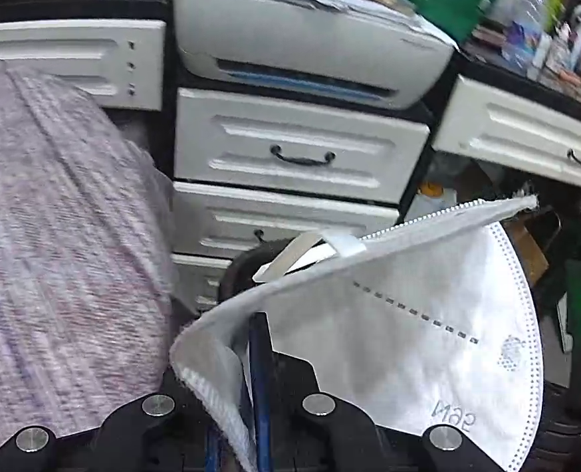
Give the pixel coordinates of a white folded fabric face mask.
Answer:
(404, 342)

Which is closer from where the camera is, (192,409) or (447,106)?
(192,409)

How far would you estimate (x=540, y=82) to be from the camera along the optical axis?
633 mm

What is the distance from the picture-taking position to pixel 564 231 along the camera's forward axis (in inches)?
40.41

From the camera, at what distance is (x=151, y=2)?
49.4 cm

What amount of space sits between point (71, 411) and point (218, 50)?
521 millimetres

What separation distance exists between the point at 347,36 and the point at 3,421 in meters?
0.559

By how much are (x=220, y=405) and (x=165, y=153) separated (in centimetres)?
64.9

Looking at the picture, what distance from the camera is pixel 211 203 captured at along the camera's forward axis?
731 mm

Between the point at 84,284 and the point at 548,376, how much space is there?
1.386 meters

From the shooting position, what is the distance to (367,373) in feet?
0.460

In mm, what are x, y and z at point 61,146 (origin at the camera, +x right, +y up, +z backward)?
(-166, 66, -260)

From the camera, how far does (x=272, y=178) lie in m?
0.721

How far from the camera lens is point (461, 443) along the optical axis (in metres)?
0.066

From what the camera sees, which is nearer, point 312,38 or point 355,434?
point 355,434

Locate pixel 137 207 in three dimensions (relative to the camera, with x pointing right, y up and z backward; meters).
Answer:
(-0.091, 0.017, -0.231)

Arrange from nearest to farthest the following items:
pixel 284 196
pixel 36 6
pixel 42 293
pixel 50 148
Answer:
1. pixel 42 293
2. pixel 50 148
3. pixel 36 6
4. pixel 284 196

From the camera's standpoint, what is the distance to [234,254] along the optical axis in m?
0.821
